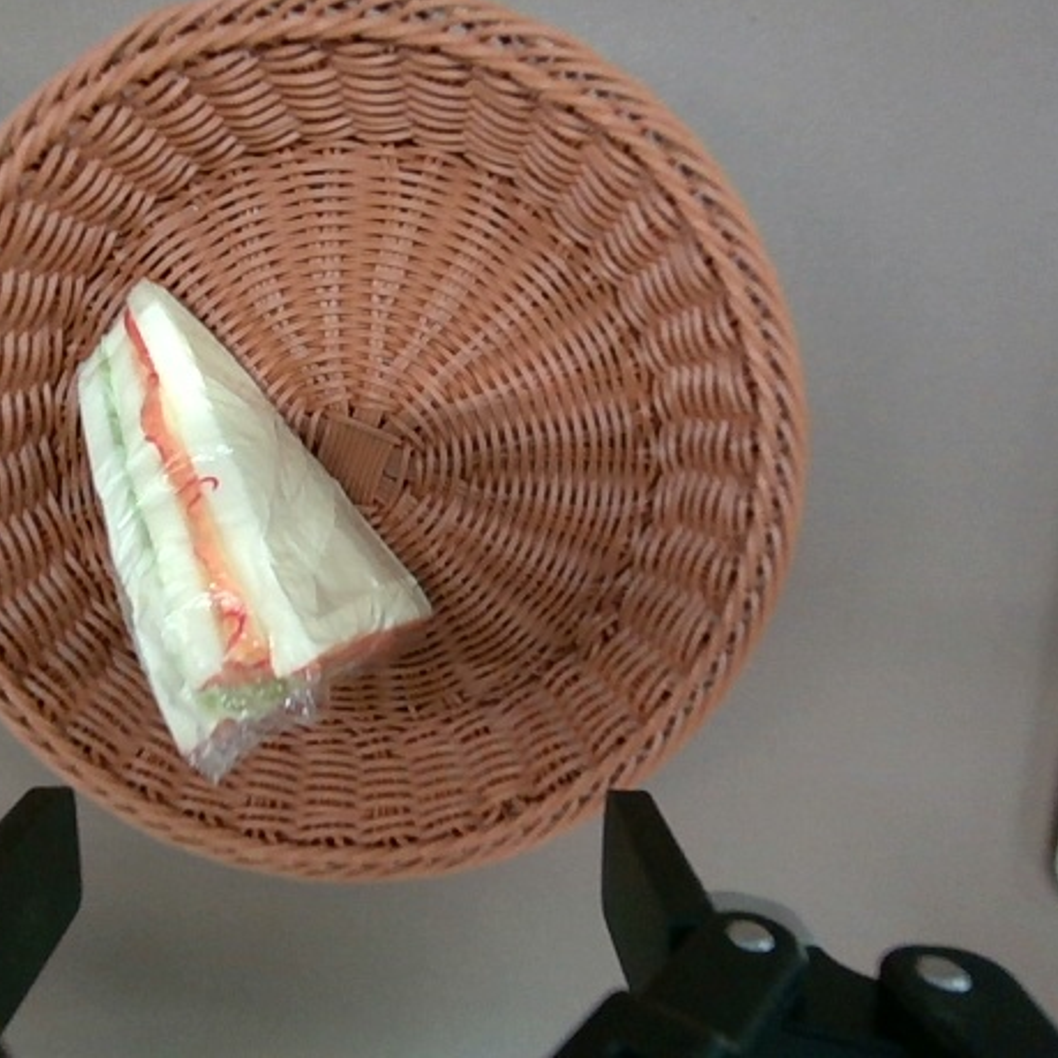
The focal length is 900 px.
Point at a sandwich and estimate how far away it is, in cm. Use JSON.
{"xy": [236, 531], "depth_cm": 23.9}
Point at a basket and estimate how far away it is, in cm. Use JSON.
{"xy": [593, 298], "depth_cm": 31.1}
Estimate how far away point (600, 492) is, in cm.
32.5
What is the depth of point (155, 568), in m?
0.246
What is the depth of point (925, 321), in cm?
32.7
